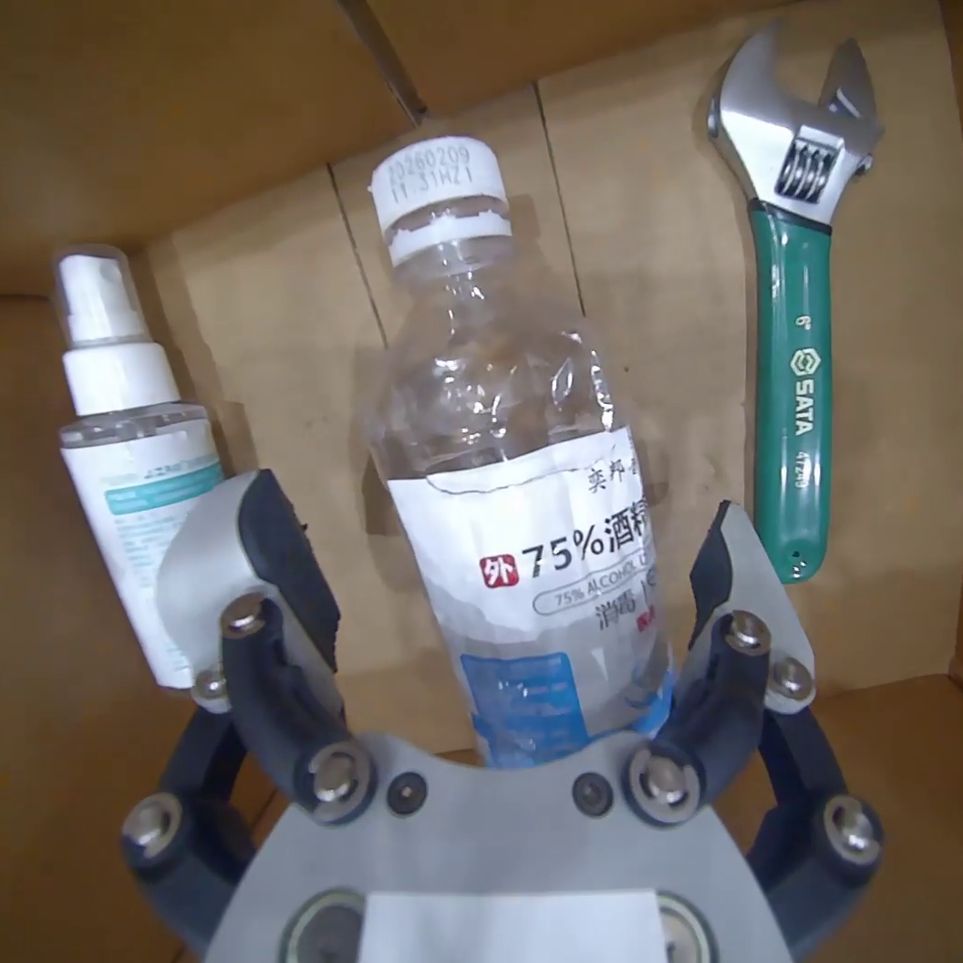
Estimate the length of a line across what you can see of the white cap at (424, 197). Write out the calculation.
Actual size ≈ 2.8 cm
Edges: (376, 210), (501, 179)
Size in the image = √((501 − 376)² + (210 − 179)²) = 129 px
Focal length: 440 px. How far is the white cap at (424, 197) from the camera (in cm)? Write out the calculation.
Depth = focal length × actual size / size in the image = 440 × 2.8 / 129 = 9.6 cm
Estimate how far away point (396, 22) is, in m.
0.08
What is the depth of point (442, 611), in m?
0.10
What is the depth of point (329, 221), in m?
0.13
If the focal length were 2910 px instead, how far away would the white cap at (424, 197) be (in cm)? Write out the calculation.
Depth = focal length × actual size / size in the image = 2910 × 2.8 / 129 = 63.2 cm
